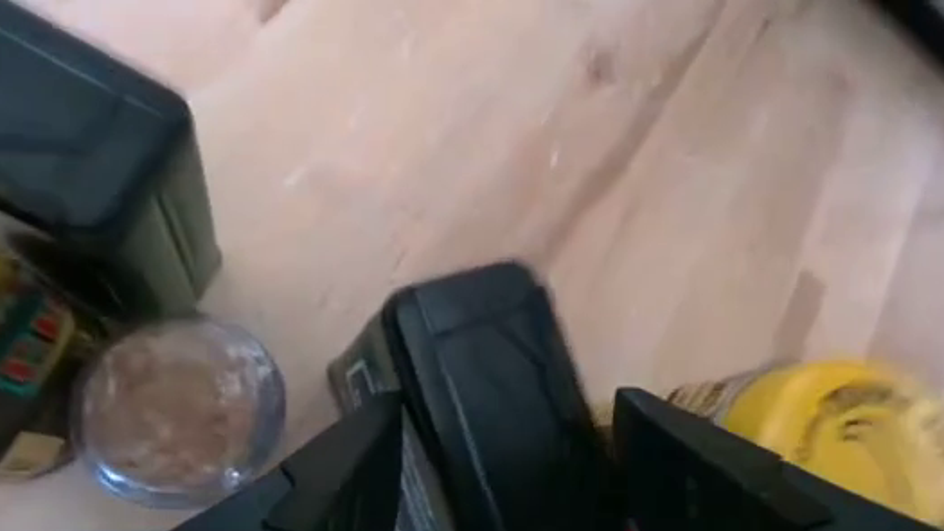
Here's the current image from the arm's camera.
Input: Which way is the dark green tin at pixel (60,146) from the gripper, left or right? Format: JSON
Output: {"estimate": "left"}
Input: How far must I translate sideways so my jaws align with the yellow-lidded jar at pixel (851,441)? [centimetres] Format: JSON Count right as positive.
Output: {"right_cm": 5.0}
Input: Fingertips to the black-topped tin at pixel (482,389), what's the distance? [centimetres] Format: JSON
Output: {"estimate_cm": 1.6}
